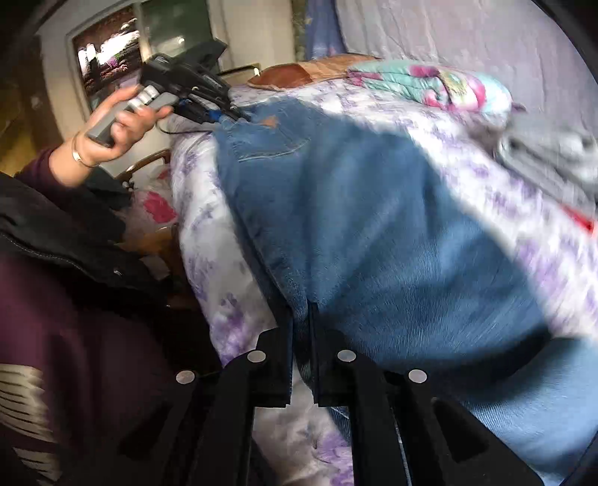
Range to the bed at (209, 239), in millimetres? It's about 196 millimetres away.
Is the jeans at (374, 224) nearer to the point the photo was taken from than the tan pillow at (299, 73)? yep
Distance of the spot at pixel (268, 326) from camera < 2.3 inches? nope
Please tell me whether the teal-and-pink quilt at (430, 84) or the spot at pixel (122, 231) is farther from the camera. The spot at pixel (122, 231) is farther.
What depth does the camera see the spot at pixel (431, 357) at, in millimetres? It's about 101 millimetres away.
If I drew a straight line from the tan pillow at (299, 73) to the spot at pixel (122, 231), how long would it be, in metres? My estimate is 0.807 metres.
